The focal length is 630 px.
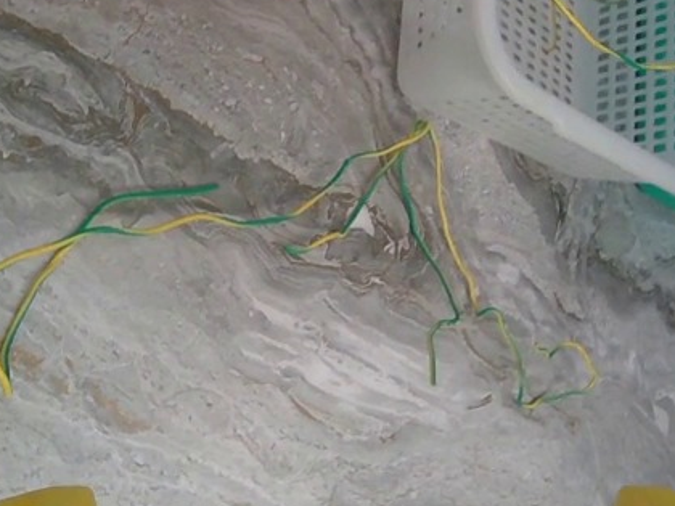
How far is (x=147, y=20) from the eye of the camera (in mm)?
302

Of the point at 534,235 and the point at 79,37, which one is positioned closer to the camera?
the point at 79,37

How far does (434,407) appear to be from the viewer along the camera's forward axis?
0.382 m

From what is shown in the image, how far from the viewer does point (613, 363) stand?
50.3cm

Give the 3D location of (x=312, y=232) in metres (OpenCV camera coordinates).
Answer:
(-0.013, -0.011, 0.344)

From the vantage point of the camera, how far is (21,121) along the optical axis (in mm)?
263

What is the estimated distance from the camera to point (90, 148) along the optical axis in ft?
0.915

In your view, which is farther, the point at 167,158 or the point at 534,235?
the point at 534,235

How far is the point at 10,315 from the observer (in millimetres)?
252

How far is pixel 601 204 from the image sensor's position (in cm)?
51.8

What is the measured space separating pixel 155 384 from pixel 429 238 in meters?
0.193

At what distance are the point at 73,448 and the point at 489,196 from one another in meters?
0.302

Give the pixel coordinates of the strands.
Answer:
(412, 214)

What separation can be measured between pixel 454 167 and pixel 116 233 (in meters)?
0.226

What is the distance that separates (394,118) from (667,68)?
0.745ft

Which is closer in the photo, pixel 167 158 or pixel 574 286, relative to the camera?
pixel 167 158

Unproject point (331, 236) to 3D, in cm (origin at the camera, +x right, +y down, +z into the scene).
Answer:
(-0.3, -0.8, 34.4)

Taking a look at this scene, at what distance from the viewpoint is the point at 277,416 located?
31.7 centimetres
